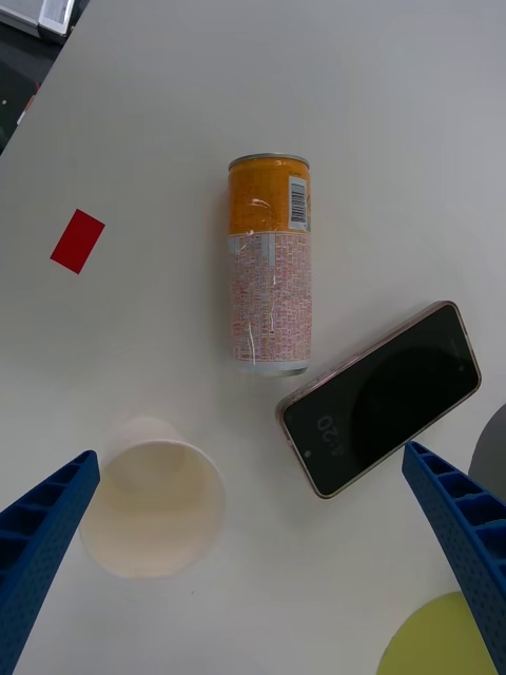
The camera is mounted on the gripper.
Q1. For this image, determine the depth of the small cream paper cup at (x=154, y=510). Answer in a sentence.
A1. Judging by eye, the small cream paper cup at (x=154, y=510) is 10.2 inches from the camera.

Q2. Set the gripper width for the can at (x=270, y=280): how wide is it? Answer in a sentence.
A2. The width of the can at (x=270, y=280) is 2.0 inches.

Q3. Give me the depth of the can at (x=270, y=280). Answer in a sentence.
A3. The estimated depth of the can at (x=270, y=280) from the camera is 9.7 inches.

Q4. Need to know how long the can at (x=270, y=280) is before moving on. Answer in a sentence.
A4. The overall length of the can at (x=270, y=280) works out to 5.1 inches.

